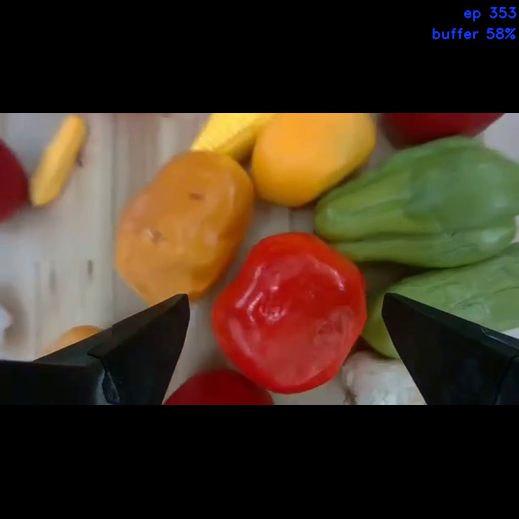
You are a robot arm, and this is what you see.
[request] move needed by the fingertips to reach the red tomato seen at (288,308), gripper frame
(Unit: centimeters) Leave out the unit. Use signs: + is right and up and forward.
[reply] [0.1, -0.3, 0.6]
